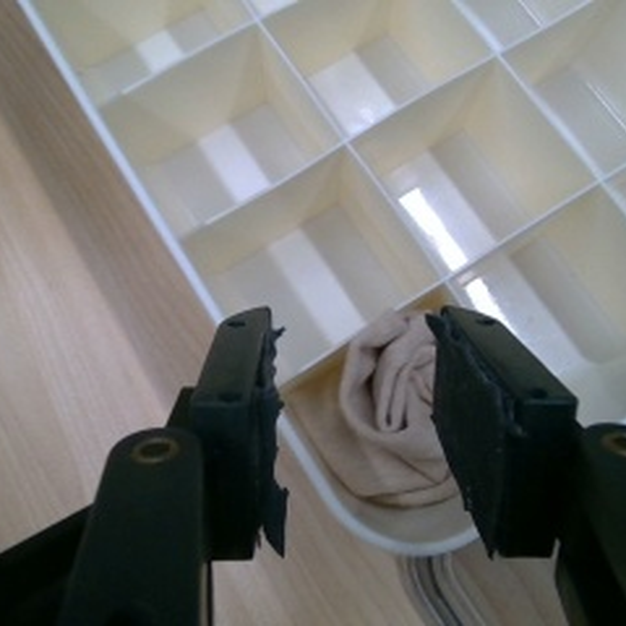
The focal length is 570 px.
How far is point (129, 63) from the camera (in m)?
0.254
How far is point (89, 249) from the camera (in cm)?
23.8
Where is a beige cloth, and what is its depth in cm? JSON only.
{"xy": [374, 436], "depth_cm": 16.0}
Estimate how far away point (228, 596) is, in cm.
20.9
